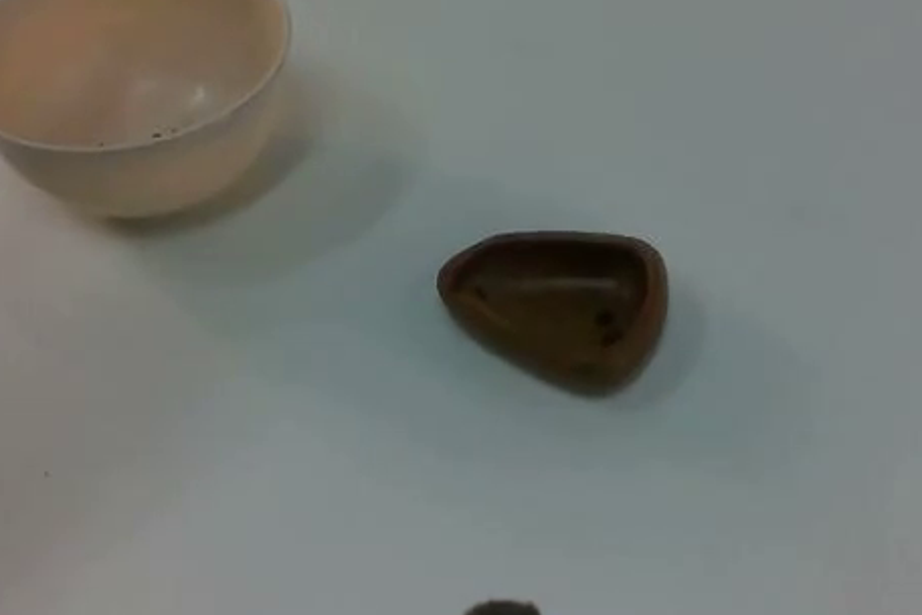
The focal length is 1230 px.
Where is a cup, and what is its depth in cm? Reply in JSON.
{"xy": [561, 306], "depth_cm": 50.6}
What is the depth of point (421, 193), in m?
0.567
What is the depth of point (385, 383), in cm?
49.3
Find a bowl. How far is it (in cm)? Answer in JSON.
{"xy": [126, 77], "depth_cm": 59.8}
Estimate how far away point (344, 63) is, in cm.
63.5
